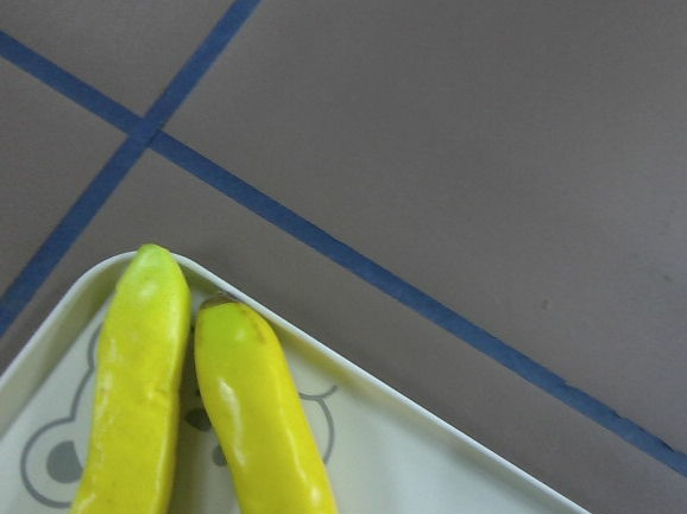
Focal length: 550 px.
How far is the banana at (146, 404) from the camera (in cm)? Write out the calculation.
True size ~ 3.0 cm
Edge pixels: (95, 394), (177, 411)
Size in the image = sqrt((177 - 95)**2 + (411 - 394)**2) = 84 px
Depth = focal length * true size / size in the image = 550 * 3.0 / 84 = 19.6 cm
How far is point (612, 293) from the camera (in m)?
0.28
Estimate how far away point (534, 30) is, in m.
0.30
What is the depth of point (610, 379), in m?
0.28
